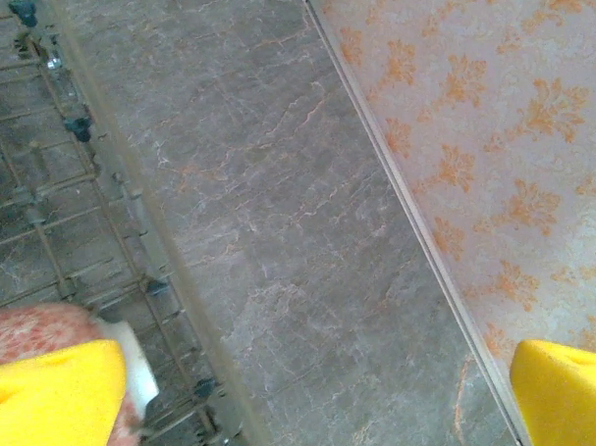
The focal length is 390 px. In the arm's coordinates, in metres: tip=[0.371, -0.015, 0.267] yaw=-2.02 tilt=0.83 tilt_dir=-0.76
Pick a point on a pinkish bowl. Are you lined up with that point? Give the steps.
Pinkish bowl: pixel (39, 321)
Where the gripper would land if lowered vertically: (222, 348)
Error right in the picture: about -0.099 m
Error up in the picture: about 0.014 m
Picture right, in the arm's axes = (cos(yaw), sin(yaw)) = (cos(-2.02), sin(-2.02)) = (-0.434, -0.901)
Picture up, in the arm's axes = (-sin(yaw), cos(yaw)) = (0.901, -0.434)
Move = error right * picture right + error up * picture up = -0.099 * (-0.434, -0.901) + 0.014 * (0.901, -0.434) = (0.056, 0.083) m
New position = tip + move = (0.371, -0.015) + (0.056, 0.083) = (0.427, 0.068) m
Distance to move = sqrt(0.056^2 + 0.083^2) = 0.100 m
Lined up (within 0.02 m)? 0.100 >= 0.02, so no
